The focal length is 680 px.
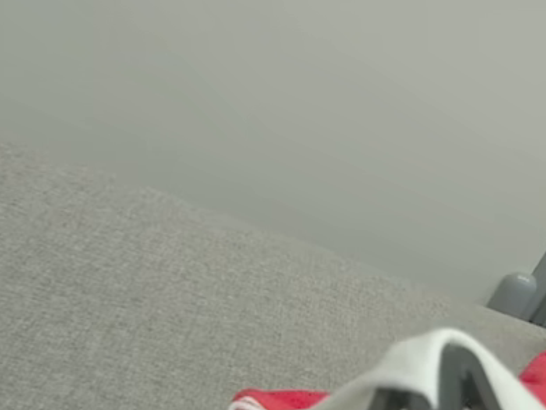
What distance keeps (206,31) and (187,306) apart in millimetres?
402

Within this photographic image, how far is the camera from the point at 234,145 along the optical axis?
2.257ft

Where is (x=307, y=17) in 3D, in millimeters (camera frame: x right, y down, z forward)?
(32, -157, 621)

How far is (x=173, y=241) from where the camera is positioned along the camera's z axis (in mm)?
338

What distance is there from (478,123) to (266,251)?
344 mm

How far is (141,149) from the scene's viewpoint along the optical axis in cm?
70.9

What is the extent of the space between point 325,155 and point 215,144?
0.103m

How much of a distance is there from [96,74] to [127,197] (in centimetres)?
34.0

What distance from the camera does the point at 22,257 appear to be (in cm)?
29.2

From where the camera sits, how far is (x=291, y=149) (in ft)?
2.222

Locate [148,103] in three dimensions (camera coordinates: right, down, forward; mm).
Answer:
(-107, -88, 687)

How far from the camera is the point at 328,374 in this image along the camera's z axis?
0.893ft

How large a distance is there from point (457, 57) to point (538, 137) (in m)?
0.106

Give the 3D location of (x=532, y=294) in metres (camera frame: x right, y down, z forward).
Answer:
(0.271, 0.092, 0.685)

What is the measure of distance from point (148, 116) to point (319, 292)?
0.399 metres

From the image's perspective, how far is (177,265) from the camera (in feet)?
1.044

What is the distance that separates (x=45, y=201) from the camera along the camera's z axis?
13.30 inches

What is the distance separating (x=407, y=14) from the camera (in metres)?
0.601
